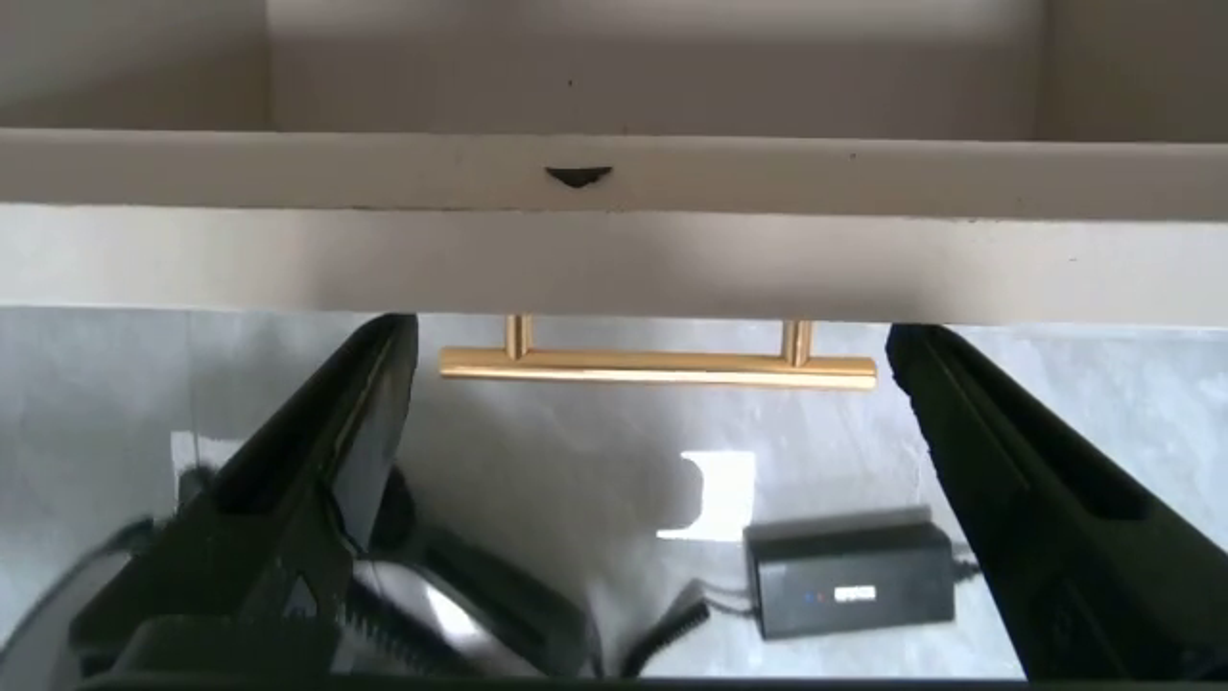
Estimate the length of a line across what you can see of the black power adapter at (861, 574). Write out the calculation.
Real size ≈ 12.6 cm
Edges: (855, 514), (867, 628)
Size in pixels = √((867 − 855)² + (628 − 514)²) = 115 px
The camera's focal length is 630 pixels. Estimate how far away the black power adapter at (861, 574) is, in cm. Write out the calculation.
Depth = focal length × real size ÷ size in pixels = 630 × 12.6 ÷ 115 = 69.0 cm
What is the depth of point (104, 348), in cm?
67.9
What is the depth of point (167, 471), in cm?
70.3
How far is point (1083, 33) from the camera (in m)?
0.224
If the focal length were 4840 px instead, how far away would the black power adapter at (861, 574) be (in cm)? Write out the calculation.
Depth = focal length × real size ÷ size in pixels = 4840 × 12.6 ÷ 115 = 530.3 cm
